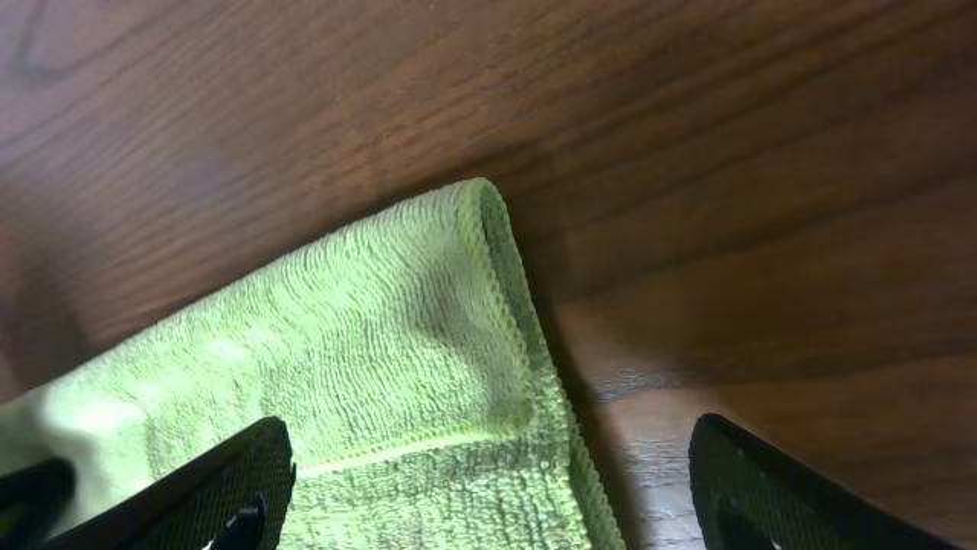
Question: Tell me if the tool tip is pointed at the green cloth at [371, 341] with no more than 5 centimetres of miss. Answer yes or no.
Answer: yes

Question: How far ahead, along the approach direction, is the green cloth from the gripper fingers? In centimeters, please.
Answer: 4

